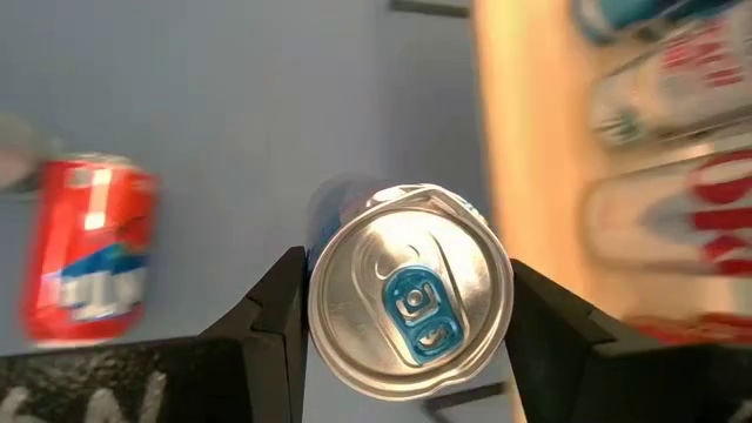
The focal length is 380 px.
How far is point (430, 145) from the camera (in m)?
0.397
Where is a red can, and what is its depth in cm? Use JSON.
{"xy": [85, 283], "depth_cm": 24.4}
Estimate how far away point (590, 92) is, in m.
0.267
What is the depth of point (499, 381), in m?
0.396
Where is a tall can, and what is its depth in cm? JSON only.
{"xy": [411, 294], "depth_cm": 10.1}
